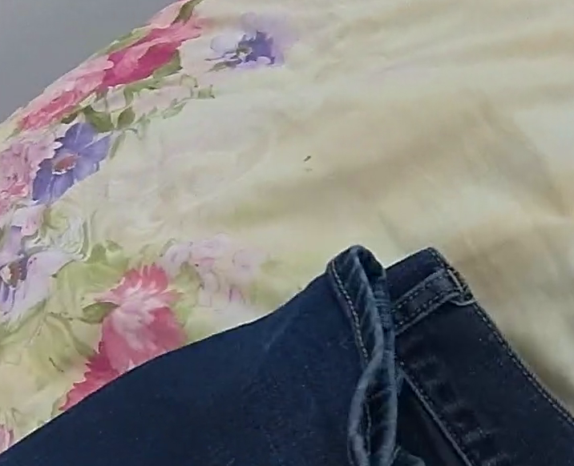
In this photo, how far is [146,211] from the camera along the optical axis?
15.09 inches

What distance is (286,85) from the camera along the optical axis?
0.41m

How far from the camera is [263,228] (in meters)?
0.32

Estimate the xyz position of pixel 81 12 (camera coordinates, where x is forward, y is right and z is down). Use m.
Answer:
(1.677, -0.634, -0.689)

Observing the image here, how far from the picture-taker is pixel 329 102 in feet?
1.15

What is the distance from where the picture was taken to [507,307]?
22.3cm

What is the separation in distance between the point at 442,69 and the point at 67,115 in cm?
42.3

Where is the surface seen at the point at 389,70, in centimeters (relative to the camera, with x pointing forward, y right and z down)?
(36.1, 6.0, -10.2)

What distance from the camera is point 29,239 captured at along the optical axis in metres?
0.46

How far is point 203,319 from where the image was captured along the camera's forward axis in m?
0.30

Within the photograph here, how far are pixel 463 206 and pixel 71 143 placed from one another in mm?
414

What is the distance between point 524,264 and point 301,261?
0.11 metres

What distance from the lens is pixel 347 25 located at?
44.6 centimetres

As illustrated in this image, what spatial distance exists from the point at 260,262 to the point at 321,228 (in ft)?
0.11

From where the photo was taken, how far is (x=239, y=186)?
342mm

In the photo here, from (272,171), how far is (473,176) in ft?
0.38

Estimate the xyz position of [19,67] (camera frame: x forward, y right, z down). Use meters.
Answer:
(1.766, -0.868, -0.564)

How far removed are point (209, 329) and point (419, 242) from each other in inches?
4.36
